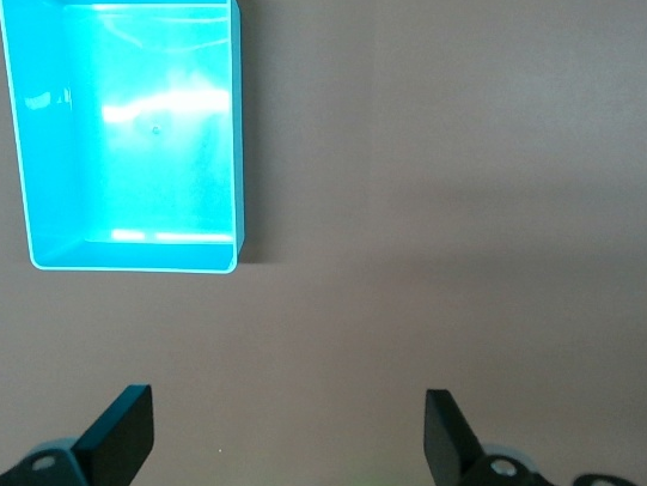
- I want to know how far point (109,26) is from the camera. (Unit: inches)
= 22.2
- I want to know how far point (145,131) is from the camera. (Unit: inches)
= 23.3
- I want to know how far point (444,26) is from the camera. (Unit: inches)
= 22.0
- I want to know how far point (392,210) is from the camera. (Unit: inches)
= 23.9
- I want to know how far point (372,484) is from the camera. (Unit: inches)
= 27.3
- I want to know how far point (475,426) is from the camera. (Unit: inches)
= 26.4
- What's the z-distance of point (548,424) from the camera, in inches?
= 26.3
